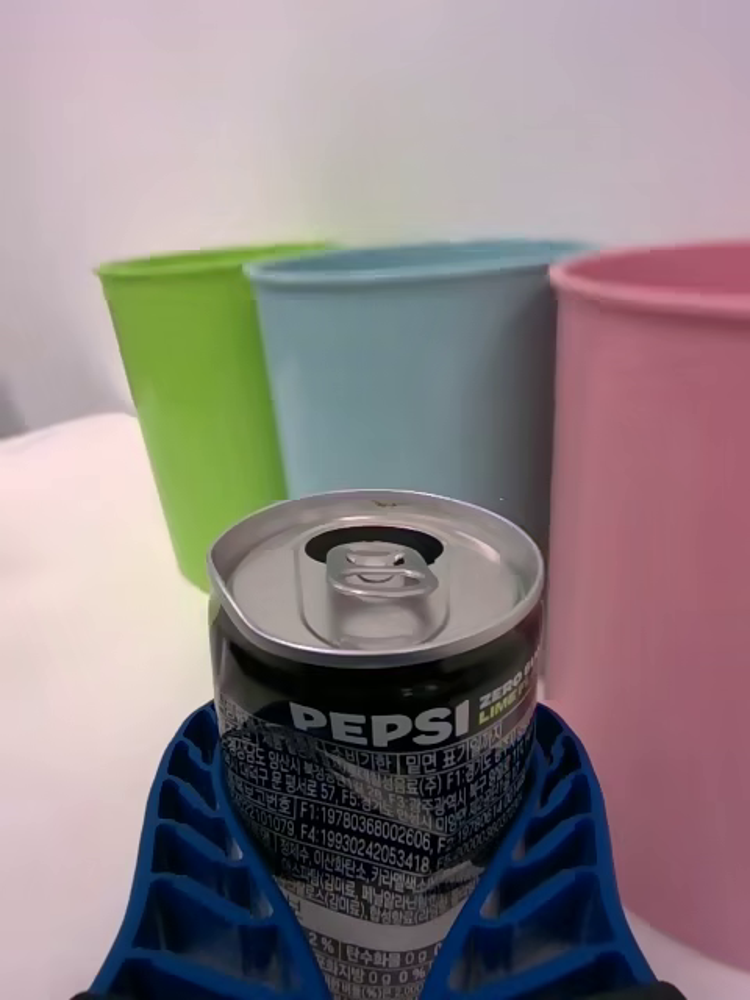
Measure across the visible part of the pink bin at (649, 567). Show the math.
Actual size ≈ 25.2 cm
Opposite edges: (649, 249), (649, 921)
Size in the image = 921 - 249 = 672 px
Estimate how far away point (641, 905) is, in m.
0.224
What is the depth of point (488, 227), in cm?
36.7
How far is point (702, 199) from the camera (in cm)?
28.4
